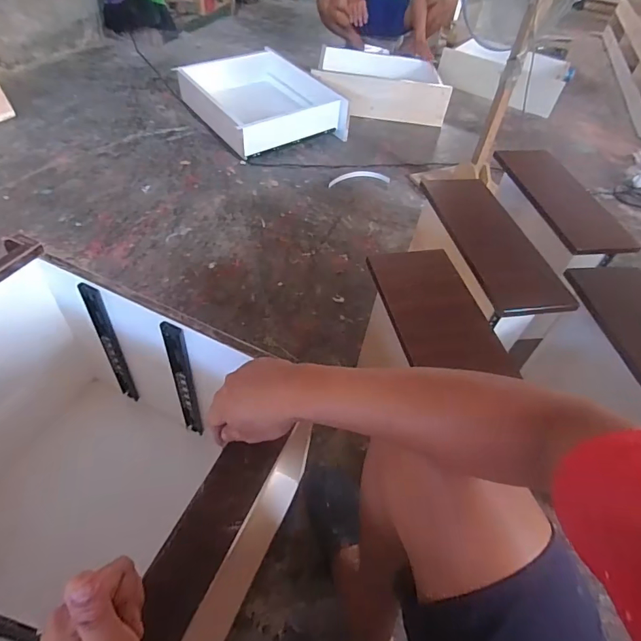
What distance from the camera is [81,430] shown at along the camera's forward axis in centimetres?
101.5

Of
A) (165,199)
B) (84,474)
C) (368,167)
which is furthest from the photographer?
(368,167)

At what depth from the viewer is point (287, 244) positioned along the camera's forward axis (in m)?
1.442

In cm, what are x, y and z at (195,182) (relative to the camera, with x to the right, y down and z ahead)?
(-48.6, -54.2, 163.3)

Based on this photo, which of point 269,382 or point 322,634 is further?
point 322,634

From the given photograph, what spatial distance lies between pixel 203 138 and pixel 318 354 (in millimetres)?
1213

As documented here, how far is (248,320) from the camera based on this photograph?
4.022ft

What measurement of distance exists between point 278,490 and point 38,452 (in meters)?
0.509

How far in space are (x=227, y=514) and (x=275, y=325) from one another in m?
0.746

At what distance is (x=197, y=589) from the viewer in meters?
0.471

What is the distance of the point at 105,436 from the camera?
1059 millimetres

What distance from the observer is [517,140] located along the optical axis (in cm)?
206.1

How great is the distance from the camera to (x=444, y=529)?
0.445 m

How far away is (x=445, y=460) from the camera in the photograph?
1.420 feet

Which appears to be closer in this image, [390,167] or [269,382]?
[269,382]

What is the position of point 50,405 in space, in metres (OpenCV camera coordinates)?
(-0.576, 0.176, 0.951)

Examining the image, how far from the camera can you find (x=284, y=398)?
45.5 centimetres

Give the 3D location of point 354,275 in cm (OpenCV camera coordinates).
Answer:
(10.6, -14.7, 134.3)

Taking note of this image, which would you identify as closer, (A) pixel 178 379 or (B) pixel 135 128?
(A) pixel 178 379

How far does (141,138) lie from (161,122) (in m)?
0.181

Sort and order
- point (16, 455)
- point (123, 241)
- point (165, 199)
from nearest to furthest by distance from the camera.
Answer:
point (16, 455) < point (123, 241) < point (165, 199)

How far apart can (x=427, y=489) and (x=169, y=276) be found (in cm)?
106.5

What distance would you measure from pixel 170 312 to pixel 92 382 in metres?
0.475
